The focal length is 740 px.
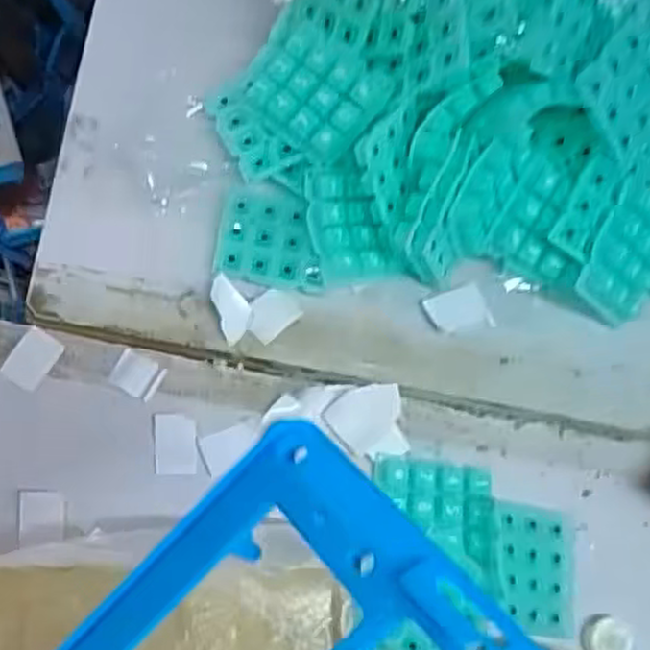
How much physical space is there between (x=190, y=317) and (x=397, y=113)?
0.13 m

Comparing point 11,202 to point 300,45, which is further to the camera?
point 11,202

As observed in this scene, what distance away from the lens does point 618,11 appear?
38.0cm

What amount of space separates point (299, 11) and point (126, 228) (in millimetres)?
137

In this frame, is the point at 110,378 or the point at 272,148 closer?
the point at 110,378

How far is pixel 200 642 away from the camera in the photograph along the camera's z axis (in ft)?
0.97

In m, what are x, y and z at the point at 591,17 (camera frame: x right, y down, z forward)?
(0.110, -0.129, 0.378)

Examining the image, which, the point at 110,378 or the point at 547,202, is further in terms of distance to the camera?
the point at 547,202

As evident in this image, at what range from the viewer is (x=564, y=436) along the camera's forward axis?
40.3 centimetres

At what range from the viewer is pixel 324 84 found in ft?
1.26

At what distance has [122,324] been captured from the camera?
1.165 feet

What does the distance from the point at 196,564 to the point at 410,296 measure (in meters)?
0.26

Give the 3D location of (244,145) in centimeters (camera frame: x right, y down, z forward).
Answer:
(-4.4, -8.8, 39.0)

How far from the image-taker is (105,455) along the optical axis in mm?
339

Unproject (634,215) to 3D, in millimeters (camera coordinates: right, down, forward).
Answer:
(139, -47, 396)

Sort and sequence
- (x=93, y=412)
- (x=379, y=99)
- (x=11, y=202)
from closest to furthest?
1. (x=93, y=412)
2. (x=379, y=99)
3. (x=11, y=202)

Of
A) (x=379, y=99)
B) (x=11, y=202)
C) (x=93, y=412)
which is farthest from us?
(x=11, y=202)

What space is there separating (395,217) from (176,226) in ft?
0.35

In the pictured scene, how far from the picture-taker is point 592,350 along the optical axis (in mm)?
412

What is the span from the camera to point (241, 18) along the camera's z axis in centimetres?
41.6

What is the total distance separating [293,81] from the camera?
0.39 metres

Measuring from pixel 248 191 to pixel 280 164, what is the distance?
2.0 cm

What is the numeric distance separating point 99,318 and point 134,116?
4.33 inches
